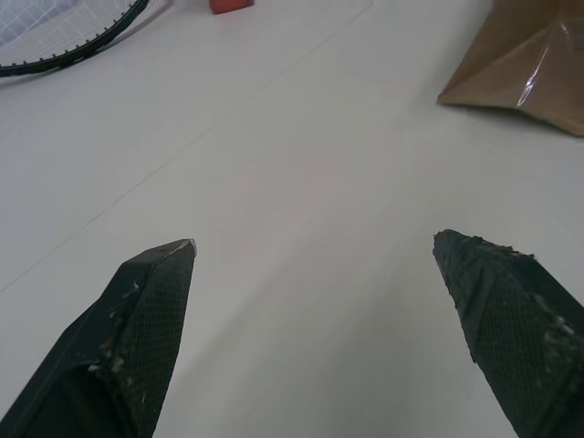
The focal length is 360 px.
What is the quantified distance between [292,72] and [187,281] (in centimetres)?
31.5

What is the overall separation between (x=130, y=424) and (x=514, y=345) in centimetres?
7.2

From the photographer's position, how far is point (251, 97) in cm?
34.8

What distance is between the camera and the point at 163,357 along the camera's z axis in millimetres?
75

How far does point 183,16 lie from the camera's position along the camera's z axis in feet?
1.638

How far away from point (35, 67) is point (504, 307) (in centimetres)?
60.0

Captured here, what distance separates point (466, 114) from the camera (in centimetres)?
27.3

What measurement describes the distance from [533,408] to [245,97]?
0.336m

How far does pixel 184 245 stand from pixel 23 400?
0.154ft

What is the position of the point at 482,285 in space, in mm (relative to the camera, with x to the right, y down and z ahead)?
(40, 14, 79)

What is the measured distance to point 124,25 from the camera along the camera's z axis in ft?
1.500

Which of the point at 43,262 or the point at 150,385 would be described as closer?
the point at 150,385

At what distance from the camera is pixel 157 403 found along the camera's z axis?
0.073 meters

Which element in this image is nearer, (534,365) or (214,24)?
(534,365)

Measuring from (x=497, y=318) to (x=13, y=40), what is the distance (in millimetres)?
689

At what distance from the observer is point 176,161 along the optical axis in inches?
12.26

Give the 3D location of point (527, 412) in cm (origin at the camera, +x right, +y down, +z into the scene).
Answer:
(4.2, 3.5, 6.6)

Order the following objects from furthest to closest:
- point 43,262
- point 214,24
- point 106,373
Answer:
point 214,24 > point 43,262 > point 106,373

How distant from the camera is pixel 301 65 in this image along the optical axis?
36.9 centimetres

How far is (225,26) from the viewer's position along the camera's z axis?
461 mm

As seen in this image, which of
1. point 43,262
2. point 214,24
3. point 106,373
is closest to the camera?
point 106,373

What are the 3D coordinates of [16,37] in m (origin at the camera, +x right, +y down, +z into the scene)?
(-0.404, -0.264, 0.518)
